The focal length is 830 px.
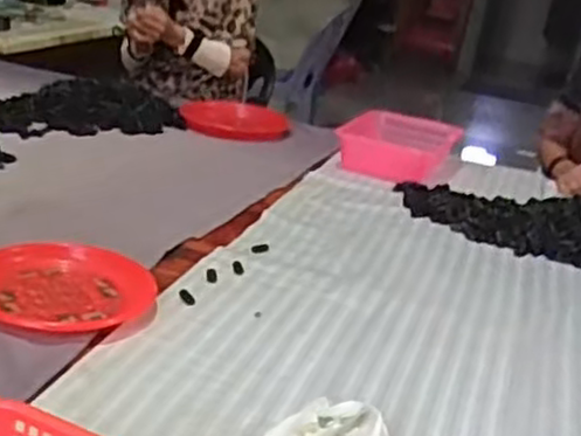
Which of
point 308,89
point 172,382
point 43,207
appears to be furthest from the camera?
point 308,89

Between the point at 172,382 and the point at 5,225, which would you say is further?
the point at 5,225

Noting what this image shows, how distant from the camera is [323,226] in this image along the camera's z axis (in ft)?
4.328

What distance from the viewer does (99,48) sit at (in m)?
2.484

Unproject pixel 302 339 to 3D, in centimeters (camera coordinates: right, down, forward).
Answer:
(1.3, 14.1, 96.3)

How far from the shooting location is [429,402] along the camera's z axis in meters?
0.875

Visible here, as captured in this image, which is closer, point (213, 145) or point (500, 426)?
point (500, 426)

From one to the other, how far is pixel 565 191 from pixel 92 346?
1140 millimetres

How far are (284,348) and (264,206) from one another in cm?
47.2

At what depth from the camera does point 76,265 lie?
3.208ft

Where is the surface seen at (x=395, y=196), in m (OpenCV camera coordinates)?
(0.180, -0.035, 1.489)

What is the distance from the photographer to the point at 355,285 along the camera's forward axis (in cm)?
112.0

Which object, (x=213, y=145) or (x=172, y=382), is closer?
(x=172, y=382)

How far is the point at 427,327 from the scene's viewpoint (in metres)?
1.039

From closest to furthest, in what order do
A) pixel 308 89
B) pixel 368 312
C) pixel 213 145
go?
pixel 368 312
pixel 213 145
pixel 308 89

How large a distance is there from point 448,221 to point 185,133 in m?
0.563

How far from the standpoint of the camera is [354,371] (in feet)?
3.009

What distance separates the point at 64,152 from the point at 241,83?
0.628m

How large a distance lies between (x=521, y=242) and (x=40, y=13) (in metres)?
1.898

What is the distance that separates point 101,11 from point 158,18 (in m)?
1.150

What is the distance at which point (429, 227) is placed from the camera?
4.521 feet

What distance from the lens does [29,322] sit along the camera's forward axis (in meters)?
0.882

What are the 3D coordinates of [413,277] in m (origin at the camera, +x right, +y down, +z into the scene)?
(0.168, 0.084, 1.181)
